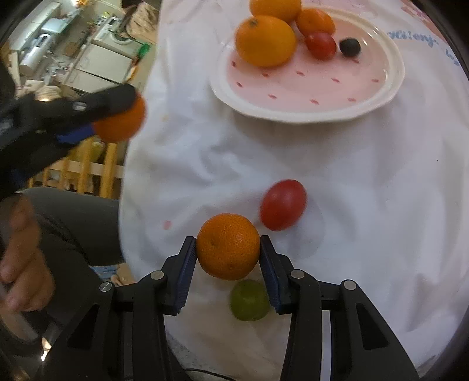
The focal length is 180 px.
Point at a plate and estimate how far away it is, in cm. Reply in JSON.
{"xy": [307, 90], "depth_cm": 13.2}
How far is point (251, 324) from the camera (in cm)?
12.0
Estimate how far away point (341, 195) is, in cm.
11.0
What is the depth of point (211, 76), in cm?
15.6
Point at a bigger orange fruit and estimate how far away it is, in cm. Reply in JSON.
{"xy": [228, 241], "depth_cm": 10.3}
